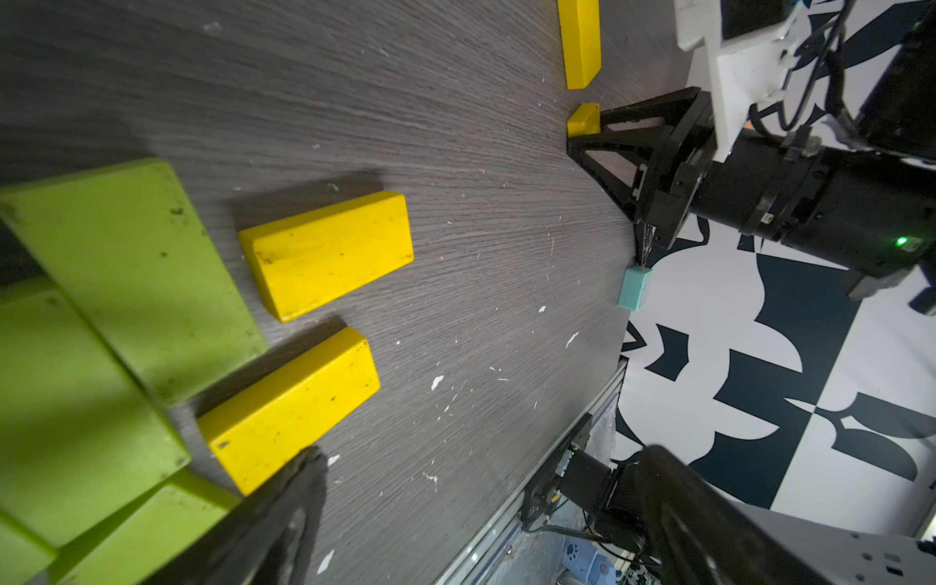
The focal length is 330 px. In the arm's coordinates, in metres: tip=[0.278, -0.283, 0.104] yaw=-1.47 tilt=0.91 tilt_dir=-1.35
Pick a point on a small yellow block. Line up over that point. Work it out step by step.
Small yellow block: pixel (278, 417)
Going straight down, the gripper lands at: (340, 368)
Error right in the image ≈ -0.026 m
Error up in the image ≈ -0.007 m
Image right, in the arm's axes = (cos(yaw), sin(yaw)) = (cos(-1.47), sin(-1.47)) = (0.101, -0.995)
Image up, in the arm's axes = (-sin(yaw), cos(yaw)) = (0.995, 0.101)
Move = error right * image right + error up * image up = -0.026 * (0.101, -0.995) + (-0.007) * (0.995, 0.101) = (-0.010, 0.025) m
Goal = tip + move = (0.278, -0.283) + (-0.010, 0.025) = (0.268, -0.258) m
Distance to move = sqrt((-0.010)^2 + 0.025^2) = 0.027 m
Already lined up (within 0.02 m)? 0.027 >= 0.02, so no
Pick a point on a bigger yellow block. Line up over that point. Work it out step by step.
Bigger yellow block: pixel (580, 23)
Going straight down, the gripper lands at: (340, 368)
Error right in the image ≈ 0.189 m
Error up in the image ≈ 0.150 m
Image right, in the arm's axes = (cos(yaw), sin(yaw)) = (cos(-1.47), sin(-1.47)) = (0.101, -0.995)
Image up, in the arm's axes = (-sin(yaw), cos(yaw)) = (0.995, 0.101)
Move = error right * image right + error up * image up = 0.189 * (0.101, -0.995) + 0.150 * (0.995, 0.101) = (0.168, -0.173) m
Goal = tip + move = (0.278, -0.283) + (0.168, -0.173) = (0.446, -0.456) m
Distance to move = sqrt(0.168^2 + (-0.173)^2) = 0.241 m
Already lined up (within 0.02 m)? 0.241 >= 0.02, so no
